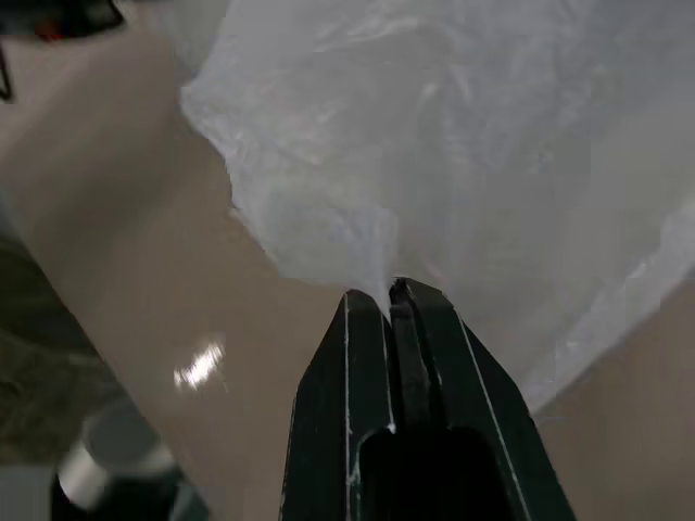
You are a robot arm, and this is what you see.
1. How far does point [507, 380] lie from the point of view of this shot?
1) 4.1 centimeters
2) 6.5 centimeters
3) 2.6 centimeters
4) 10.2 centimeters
2)
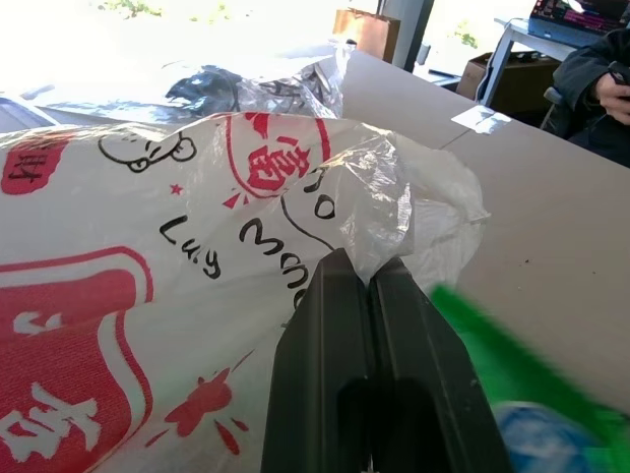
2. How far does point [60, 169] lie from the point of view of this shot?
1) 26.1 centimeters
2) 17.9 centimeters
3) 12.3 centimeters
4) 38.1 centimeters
3)
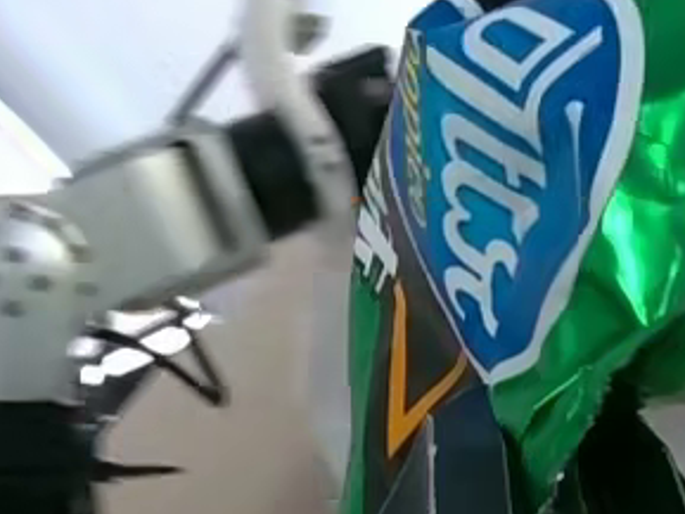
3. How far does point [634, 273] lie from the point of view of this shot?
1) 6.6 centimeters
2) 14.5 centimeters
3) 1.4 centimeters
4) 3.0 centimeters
1)
